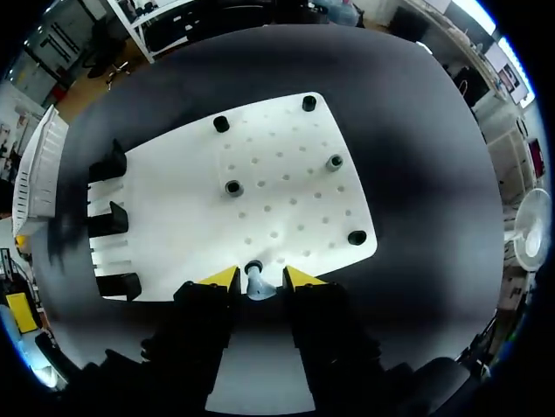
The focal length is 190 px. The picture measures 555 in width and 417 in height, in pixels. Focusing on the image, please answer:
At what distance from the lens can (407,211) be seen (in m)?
0.145

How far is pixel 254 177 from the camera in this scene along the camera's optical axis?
5.62 inches

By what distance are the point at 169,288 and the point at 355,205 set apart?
0.172 meters

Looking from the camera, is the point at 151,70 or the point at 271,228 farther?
the point at 151,70

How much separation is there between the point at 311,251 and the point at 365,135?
11.9 cm

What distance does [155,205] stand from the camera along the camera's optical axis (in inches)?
5.49

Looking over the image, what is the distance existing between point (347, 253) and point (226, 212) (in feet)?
0.325

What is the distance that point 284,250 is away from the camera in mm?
136

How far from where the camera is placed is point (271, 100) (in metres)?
0.153

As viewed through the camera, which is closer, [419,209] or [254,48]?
[419,209]

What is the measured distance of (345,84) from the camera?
16.4 centimetres

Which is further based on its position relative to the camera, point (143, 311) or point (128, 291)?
point (143, 311)

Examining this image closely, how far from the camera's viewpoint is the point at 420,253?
0.458 feet

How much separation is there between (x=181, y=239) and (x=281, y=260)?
0.083 meters

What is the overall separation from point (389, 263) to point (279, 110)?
170 mm

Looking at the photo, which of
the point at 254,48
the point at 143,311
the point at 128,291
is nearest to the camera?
the point at 128,291

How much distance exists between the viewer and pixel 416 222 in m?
0.144

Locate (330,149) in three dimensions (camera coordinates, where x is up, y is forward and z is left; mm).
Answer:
(50, 147, -46)

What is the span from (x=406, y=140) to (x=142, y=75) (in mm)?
380

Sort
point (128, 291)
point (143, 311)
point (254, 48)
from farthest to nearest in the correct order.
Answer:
point (254, 48) → point (143, 311) → point (128, 291)

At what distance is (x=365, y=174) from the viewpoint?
0.149 meters

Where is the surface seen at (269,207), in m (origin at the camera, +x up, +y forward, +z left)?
(0.001, 0.140, 0.006)

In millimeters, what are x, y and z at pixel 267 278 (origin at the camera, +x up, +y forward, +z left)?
(-53, 133, 7)
